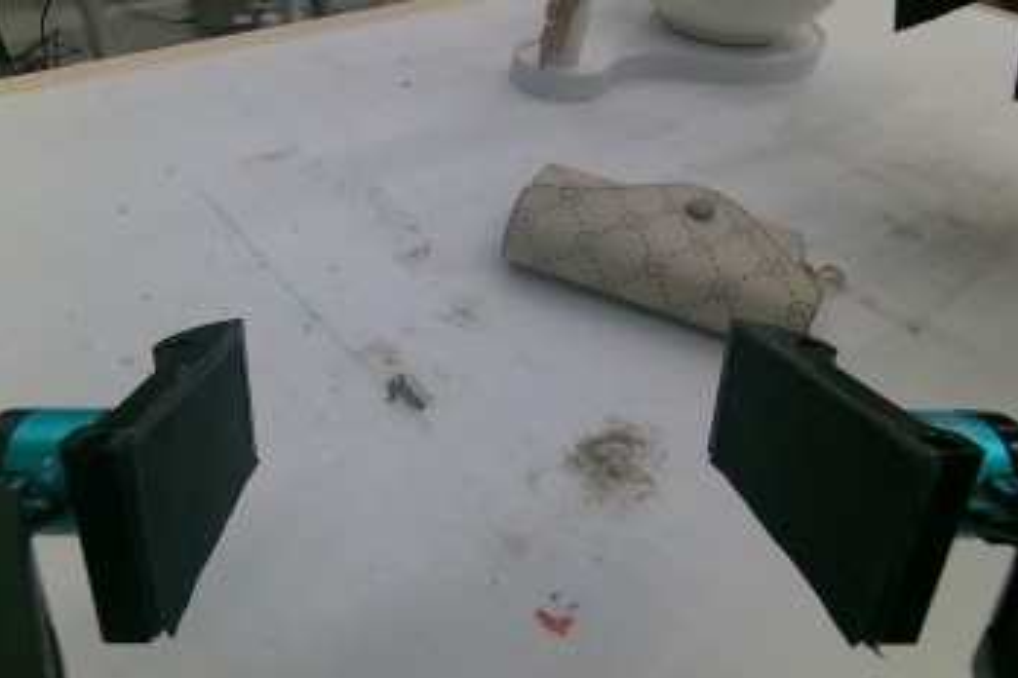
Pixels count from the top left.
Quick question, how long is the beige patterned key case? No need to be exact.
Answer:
11 centimeters
